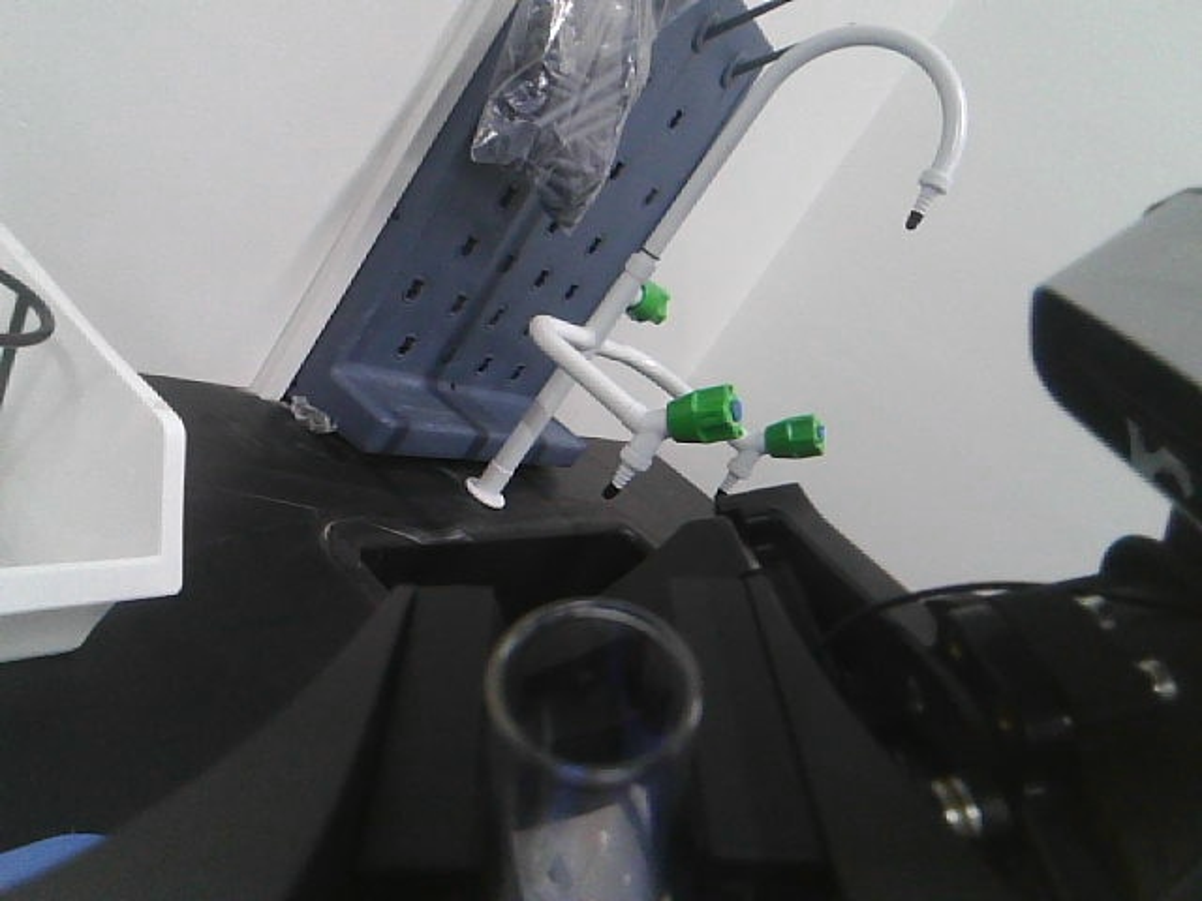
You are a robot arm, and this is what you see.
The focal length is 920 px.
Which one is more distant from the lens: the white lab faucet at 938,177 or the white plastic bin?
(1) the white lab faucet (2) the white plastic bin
1
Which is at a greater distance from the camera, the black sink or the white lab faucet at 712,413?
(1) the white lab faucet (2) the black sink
2
